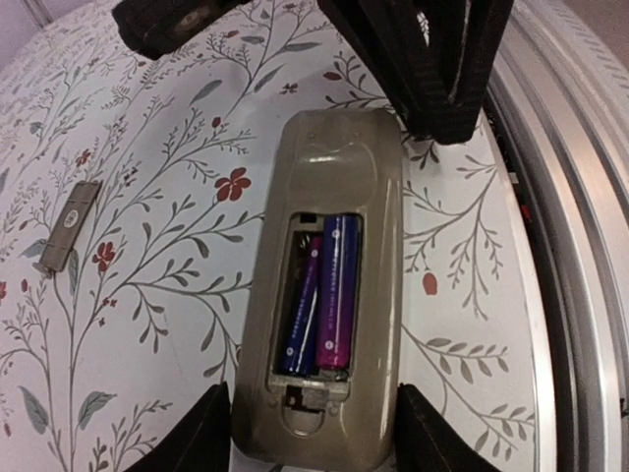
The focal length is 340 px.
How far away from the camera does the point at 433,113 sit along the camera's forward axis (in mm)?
113

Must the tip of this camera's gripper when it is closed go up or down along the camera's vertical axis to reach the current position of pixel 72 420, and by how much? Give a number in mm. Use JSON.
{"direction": "down", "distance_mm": 31}

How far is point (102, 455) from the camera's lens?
0.317ft

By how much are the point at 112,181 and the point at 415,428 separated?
0.185 meters

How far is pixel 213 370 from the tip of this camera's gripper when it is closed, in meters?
0.039

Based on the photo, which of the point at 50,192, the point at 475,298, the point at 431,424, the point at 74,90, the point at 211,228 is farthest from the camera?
the point at 74,90

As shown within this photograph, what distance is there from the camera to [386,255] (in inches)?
3.91

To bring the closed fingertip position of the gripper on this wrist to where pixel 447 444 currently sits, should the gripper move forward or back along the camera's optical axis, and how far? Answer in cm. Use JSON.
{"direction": "back", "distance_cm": 3.4}

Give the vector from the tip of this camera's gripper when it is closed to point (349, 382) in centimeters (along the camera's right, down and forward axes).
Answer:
(1.0, -1.1, -1.0)

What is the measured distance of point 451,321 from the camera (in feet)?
0.351

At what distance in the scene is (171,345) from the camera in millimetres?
117

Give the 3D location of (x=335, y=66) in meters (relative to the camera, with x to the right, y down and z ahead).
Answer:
(0.014, -0.098, 0.182)

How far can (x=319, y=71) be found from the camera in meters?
0.182

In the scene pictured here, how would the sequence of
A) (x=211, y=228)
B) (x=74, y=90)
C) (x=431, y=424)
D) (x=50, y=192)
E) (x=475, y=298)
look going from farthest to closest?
(x=74, y=90) → (x=50, y=192) → (x=211, y=228) → (x=475, y=298) → (x=431, y=424)

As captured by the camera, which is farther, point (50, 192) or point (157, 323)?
point (50, 192)

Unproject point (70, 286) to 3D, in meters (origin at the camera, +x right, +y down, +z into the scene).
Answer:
(-0.121, 0.028, 0.137)

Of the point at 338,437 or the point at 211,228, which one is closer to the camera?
the point at 338,437

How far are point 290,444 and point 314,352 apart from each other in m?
0.028

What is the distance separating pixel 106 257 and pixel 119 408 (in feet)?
0.236

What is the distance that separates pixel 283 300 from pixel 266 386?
0.026m

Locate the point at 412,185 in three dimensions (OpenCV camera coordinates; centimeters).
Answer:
(4.2, -1.9, 13.5)

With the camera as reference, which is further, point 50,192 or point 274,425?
point 50,192

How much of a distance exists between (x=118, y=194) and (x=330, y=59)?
0.146m

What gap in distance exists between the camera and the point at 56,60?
305 millimetres

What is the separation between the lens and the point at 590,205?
0.384ft

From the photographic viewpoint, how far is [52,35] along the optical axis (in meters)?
0.390

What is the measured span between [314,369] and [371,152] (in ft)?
0.244
